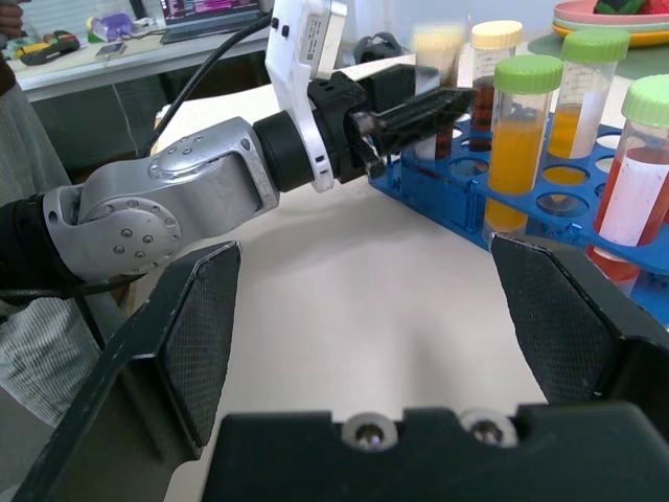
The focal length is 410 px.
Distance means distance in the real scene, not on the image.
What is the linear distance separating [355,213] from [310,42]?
0.15 meters

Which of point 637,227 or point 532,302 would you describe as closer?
point 532,302

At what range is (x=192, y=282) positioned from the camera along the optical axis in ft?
0.25

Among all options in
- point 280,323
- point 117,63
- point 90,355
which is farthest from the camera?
point 117,63

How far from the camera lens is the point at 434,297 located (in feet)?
0.81

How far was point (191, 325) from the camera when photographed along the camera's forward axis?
0.231ft

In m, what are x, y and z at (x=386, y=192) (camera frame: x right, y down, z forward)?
(0.047, -0.048, 0.346)

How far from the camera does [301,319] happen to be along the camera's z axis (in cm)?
24.5

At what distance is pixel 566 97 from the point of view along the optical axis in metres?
0.25

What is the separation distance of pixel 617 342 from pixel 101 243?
0.23m

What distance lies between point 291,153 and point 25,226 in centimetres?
14.8

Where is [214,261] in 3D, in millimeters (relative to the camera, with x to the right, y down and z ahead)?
(-24, 2, 86)

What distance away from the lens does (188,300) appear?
0.07 m

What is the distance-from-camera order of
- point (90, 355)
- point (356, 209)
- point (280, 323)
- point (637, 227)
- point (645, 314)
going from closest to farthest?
point (645, 314) → point (637, 227) → point (280, 323) → point (356, 209) → point (90, 355)

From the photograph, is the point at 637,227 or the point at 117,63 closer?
the point at 637,227

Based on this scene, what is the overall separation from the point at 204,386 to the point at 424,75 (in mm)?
255

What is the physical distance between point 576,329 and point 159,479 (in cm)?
7.3

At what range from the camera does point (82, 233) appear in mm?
218

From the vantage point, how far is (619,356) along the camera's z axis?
61mm

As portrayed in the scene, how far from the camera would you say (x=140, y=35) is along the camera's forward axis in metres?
1.36

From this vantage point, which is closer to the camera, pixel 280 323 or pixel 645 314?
pixel 645 314

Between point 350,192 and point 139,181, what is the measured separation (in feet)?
0.60

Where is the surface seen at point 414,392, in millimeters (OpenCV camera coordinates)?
(41, 69, 200)
